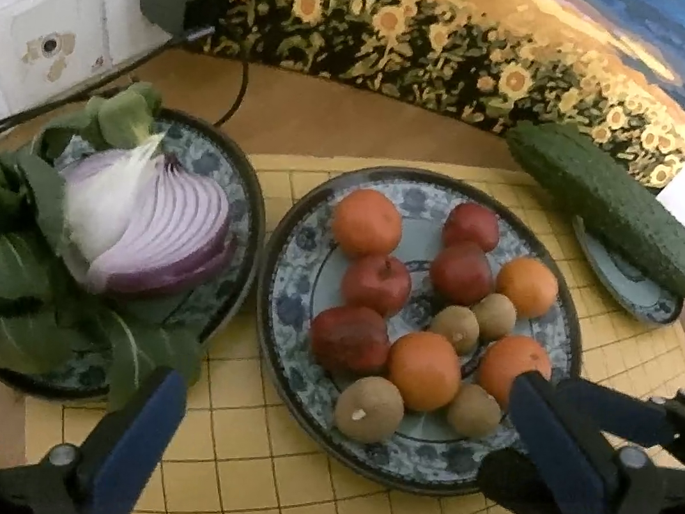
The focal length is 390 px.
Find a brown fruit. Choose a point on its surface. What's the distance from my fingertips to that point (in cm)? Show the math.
Where the fingertips would meet: pixel (343, 360), depth ≈ 13.1 cm
Brown fruit: pixel (368, 408), depth ≈ 13.6 cm
Forward = object depth - fingertip depth = 13.6 - 13.1 = 0.5 cm
Right of the fingertips ≈ 0.9 cm
Down from the fingertips ≈ 2.0 cm
Total distance = √(forward² + right² + down²) = √(0.5² + 0.9² + 2.0²) = 2.2 cm
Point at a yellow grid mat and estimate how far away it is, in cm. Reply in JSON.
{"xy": [259, 513], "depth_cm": 13.2}
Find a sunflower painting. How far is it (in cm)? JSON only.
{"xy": [458, 14], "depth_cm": 23.7}
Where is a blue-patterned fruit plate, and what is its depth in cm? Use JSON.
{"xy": [297, 353], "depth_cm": 16.3}
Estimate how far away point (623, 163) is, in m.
0.302
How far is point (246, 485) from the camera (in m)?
0.138
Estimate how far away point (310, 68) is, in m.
0.294
